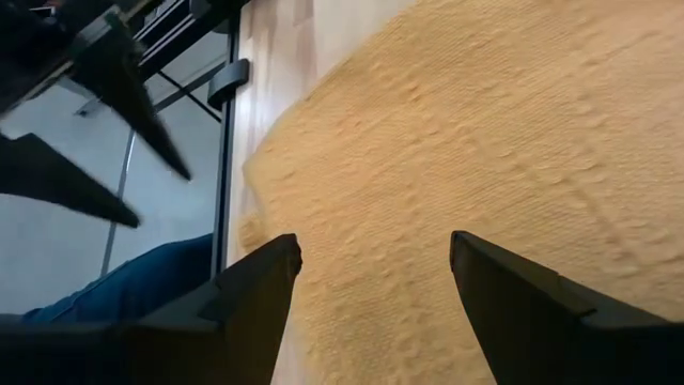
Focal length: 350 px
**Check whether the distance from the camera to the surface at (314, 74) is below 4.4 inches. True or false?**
False.

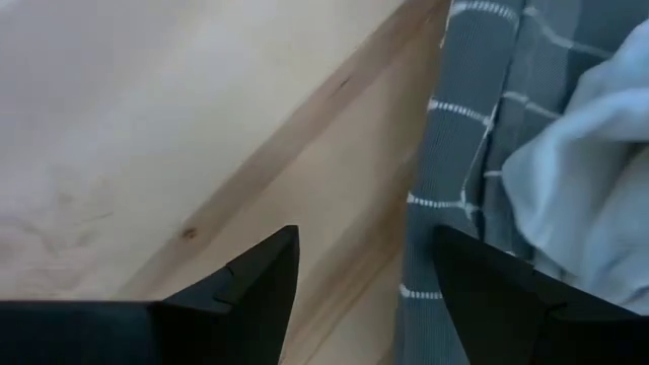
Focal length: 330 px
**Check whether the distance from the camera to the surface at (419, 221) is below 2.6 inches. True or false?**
False.

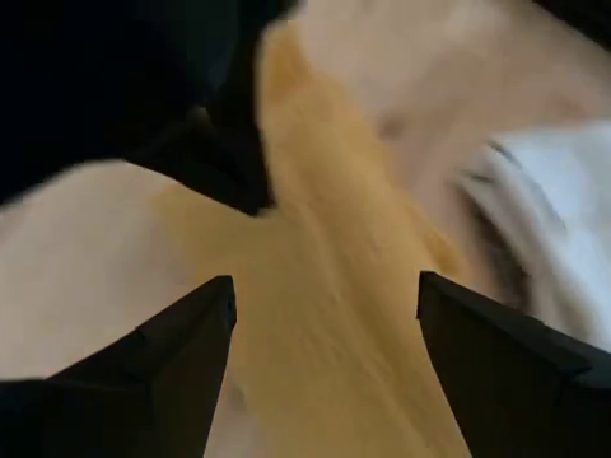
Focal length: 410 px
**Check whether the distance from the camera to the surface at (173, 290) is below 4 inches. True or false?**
False.

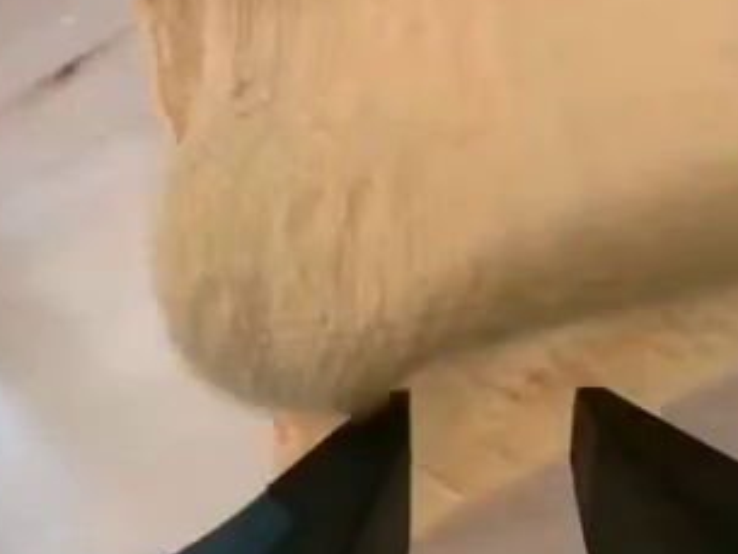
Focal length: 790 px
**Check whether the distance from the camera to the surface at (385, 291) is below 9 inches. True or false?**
True.

